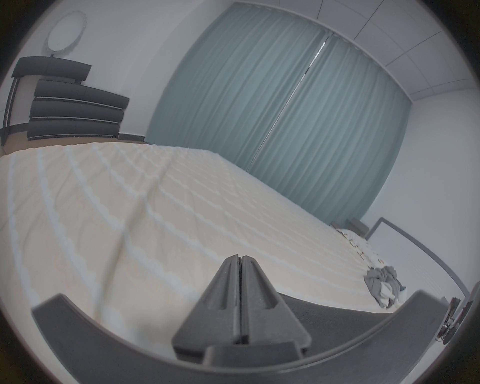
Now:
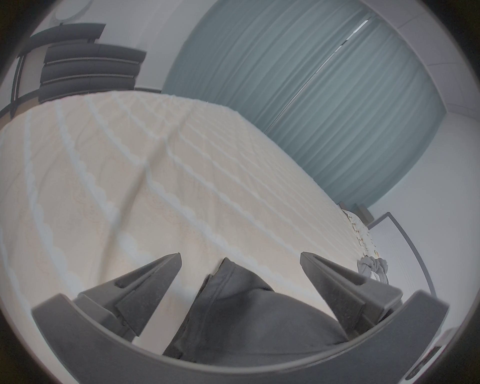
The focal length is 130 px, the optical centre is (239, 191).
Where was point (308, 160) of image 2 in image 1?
[293, 187]
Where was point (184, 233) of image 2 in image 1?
[171, 302]
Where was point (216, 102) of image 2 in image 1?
[198, 144]
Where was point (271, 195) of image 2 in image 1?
[260, 237]
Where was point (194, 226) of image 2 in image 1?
[181, 292]
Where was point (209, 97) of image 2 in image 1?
[191, 140]
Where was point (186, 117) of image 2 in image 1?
[166, 167]
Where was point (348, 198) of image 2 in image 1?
[339, 215]
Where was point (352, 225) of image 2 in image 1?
[349, 241]
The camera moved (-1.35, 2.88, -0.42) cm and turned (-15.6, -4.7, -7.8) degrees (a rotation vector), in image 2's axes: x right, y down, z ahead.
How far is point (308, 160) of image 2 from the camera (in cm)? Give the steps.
Same point in image 1: (293, 187)
Lens distortion: too large to triangulate
Depth by eye ~ 134.0 cm
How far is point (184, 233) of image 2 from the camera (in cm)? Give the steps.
Same point in image 1: (171, 302)
Lens distortion: too large to triangulate
Depth by eye ~ 14.5 cm
